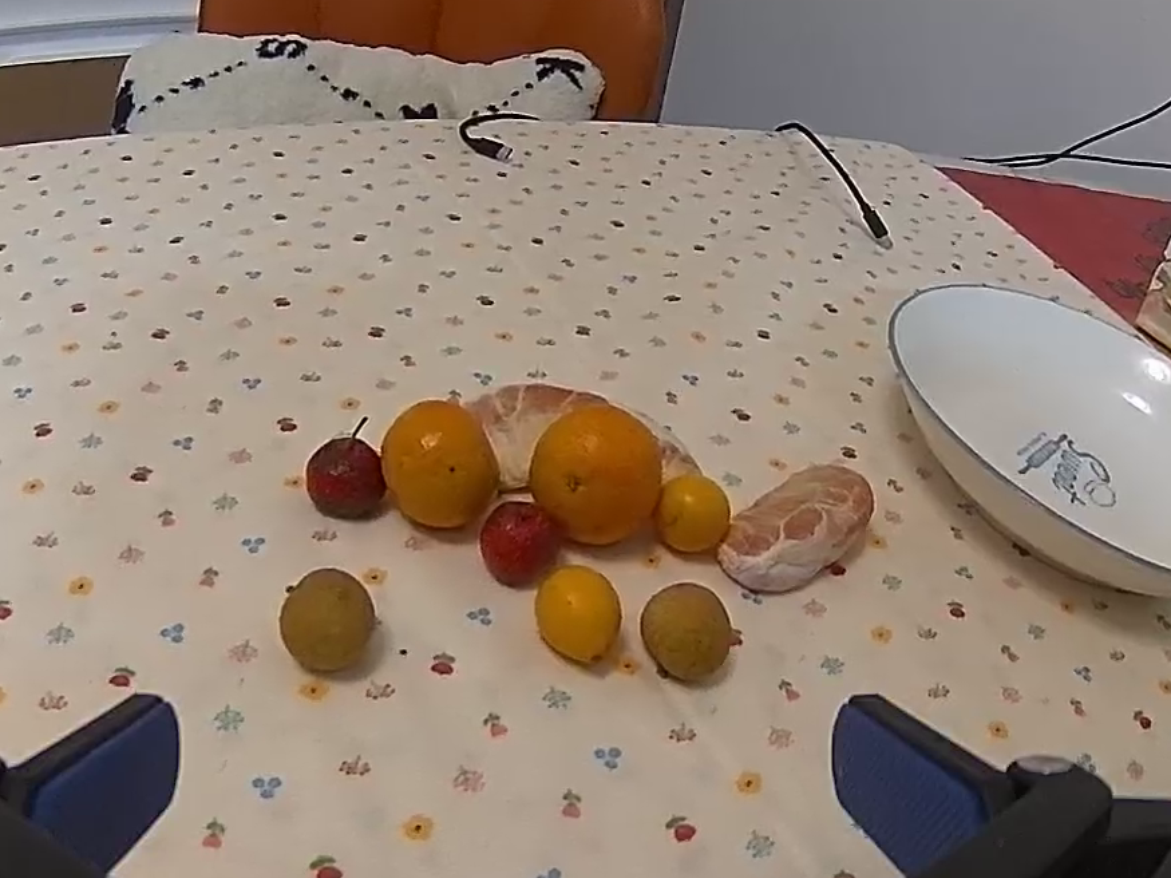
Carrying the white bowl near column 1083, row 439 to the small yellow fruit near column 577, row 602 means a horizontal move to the left in the frame.
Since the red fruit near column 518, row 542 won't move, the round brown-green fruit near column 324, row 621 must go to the right in the image to meet it.
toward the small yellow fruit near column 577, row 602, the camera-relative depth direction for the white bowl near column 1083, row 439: closer
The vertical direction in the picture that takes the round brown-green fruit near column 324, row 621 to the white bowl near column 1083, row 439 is up.
